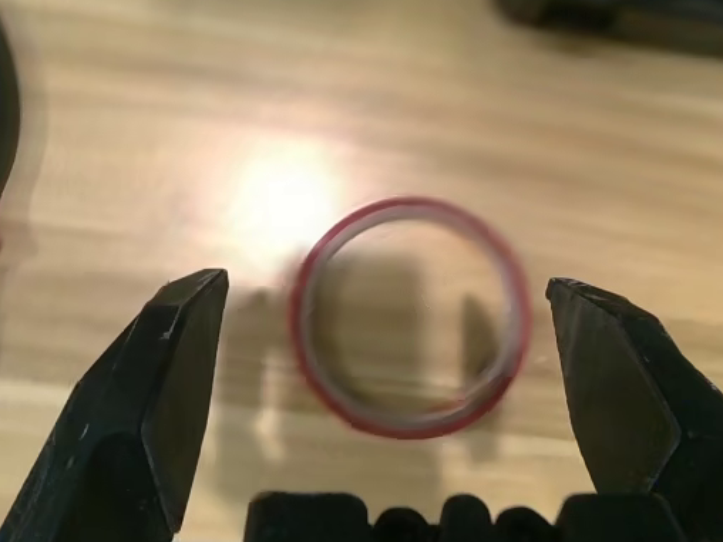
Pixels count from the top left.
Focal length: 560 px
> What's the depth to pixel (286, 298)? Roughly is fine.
206 millimeters
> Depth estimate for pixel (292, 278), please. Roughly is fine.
206 millimeters
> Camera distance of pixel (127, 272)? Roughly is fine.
199 millimeters
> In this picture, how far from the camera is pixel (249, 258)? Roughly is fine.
205 millimeters
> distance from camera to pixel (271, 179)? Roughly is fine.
206 millimeters
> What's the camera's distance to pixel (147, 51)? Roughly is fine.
202 millimeters
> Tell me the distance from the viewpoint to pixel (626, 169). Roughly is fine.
221 millimeters
